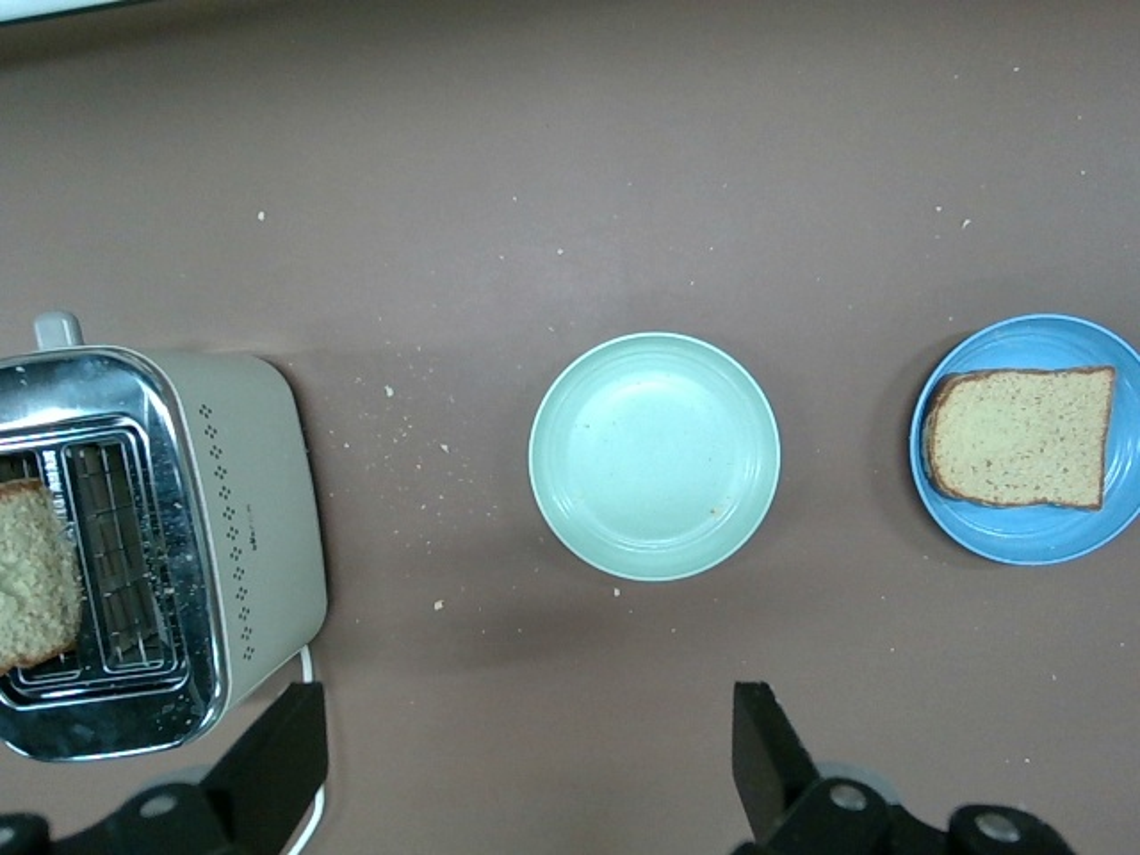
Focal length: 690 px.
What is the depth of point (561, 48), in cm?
54.9
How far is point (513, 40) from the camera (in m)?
0.549
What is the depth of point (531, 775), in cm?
59.9
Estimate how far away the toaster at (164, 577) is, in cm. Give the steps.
True size: about 24.2 cm
Edge pixels: (164, 351), (164, 749)
Size in pixels = 749 - 351 = 398 px
Distance from the camera = focal length * true size / size in pixels = 690 * 24.2 / 398 = 42.0 cm
